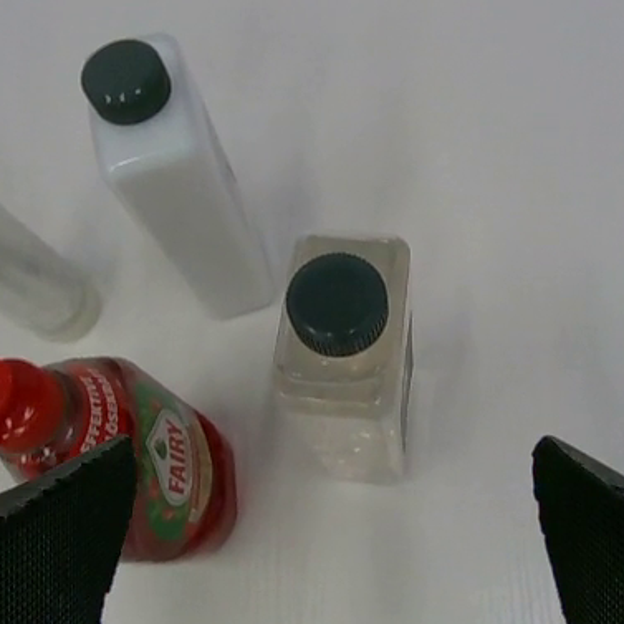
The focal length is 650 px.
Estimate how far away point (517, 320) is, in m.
0.403
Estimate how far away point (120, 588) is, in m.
0.372
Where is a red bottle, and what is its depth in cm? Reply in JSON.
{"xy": [37, 416], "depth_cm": 20.8}
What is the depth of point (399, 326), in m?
0.238
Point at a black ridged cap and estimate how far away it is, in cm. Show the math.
Position in the image: (338, 293)
Edge pixels: (337, 252), (337, 356)
Apparent size = 356 - 252 = 104 px
Actual size ≈ 3.6 cm
Distance from the camera = focal length * actual size / apparent size = 650 * 3.6 / 104 = 22.5 cm
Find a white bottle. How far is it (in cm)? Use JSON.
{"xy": [161, 159], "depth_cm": 27.4}
